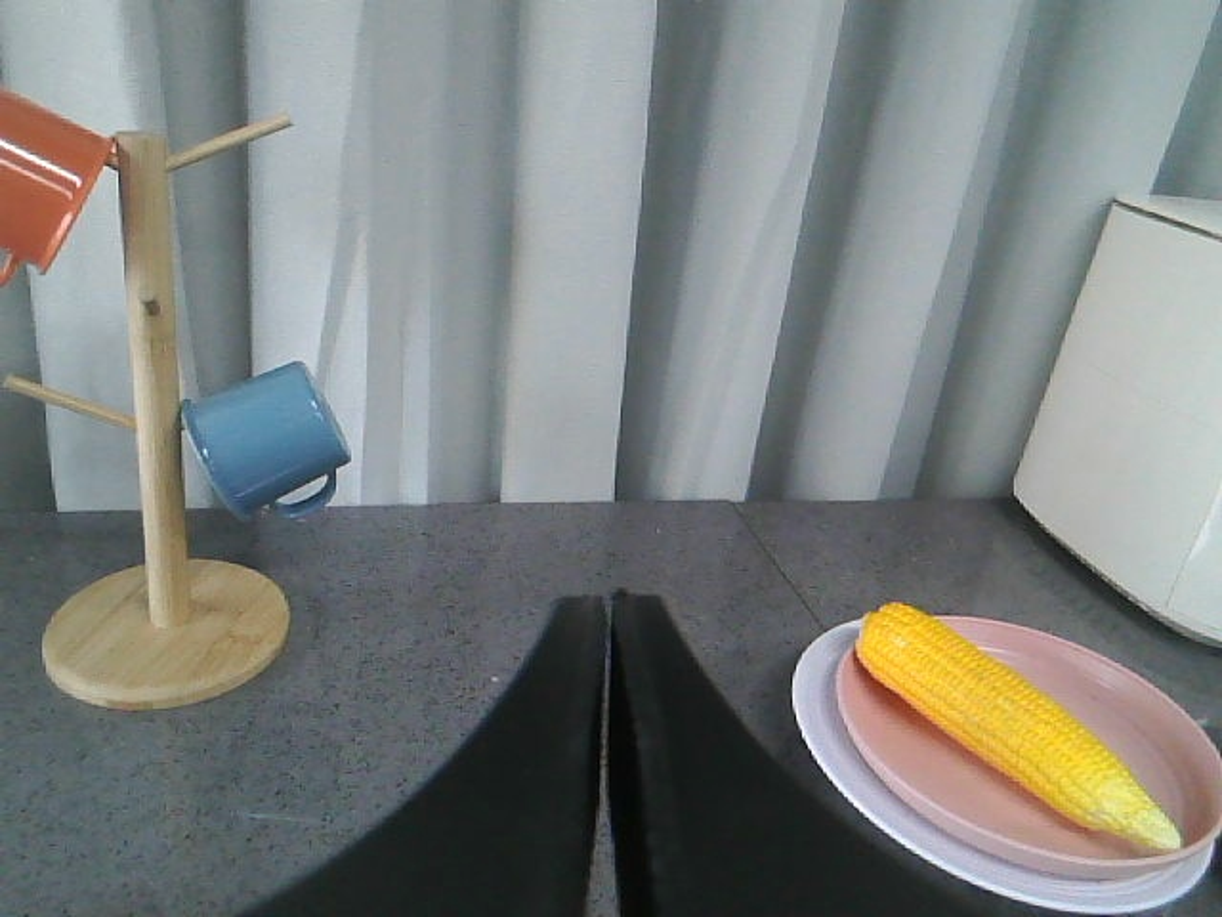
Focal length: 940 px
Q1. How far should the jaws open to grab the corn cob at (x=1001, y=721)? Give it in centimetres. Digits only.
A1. 4.9

